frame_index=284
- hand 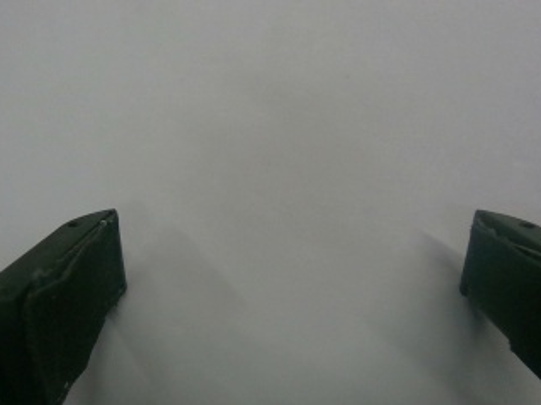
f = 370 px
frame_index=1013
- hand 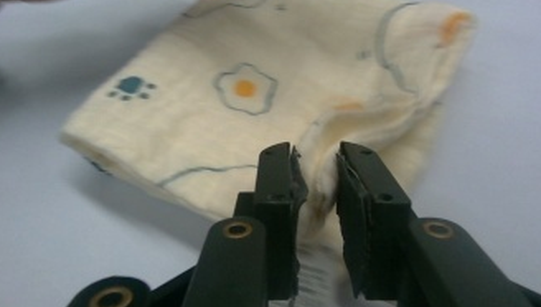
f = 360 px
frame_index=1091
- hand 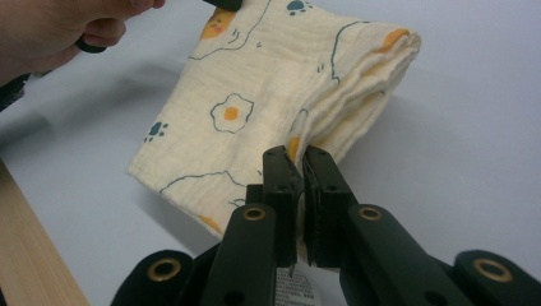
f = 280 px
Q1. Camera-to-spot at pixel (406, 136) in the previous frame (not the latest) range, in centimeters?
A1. 14.5

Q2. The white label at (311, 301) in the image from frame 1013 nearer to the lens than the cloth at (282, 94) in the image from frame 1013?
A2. yes

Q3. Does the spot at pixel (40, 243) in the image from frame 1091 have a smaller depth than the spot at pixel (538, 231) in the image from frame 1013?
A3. no

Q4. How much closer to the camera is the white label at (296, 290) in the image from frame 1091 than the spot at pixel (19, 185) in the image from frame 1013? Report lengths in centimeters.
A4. 5.2

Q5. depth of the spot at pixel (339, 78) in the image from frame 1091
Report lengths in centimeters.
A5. 11.5

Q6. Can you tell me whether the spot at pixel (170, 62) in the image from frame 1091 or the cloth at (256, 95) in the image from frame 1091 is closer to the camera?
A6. cloth at (256, 95) in the image from frame 1091

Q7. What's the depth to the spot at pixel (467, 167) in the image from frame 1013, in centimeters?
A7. 15.2

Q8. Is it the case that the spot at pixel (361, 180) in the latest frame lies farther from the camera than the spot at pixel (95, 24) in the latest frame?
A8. no

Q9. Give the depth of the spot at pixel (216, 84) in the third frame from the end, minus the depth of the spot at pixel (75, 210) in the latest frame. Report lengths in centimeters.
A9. -7.5

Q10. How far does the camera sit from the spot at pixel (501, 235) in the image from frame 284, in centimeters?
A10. 7.7

